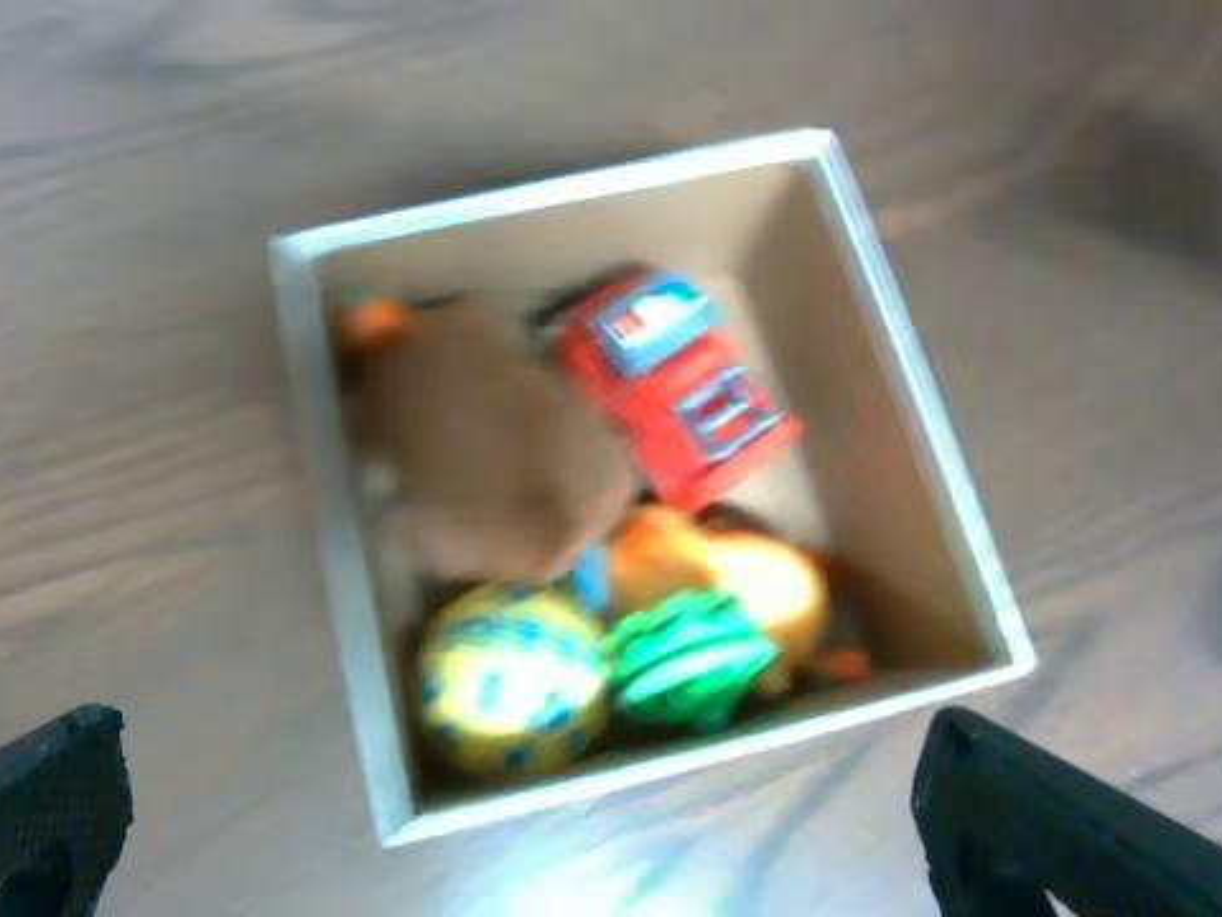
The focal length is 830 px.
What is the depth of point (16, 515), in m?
0.342
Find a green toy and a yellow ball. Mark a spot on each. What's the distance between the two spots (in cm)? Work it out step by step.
Green toy: pixel (678, 655), depth ~ 25.4 cm
Yellow ball: pixel (510, 676), depth ~ 25.1 cm
Gap in the image plane ~ 5.2 cm
Depth gap = 25.4 - 25.1 = 0.3 cm
Total distance = sqrt(gap in the image plane**2 + depth gap**2) = sqrt(5.2**2 + 0.3**2) = 5.2 cm
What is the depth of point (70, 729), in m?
0.085
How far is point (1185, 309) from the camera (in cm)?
37.8
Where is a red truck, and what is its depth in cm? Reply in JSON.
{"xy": [681, 383], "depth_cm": 29.3}
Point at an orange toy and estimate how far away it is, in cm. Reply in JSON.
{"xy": [747, 574], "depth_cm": 28.6}
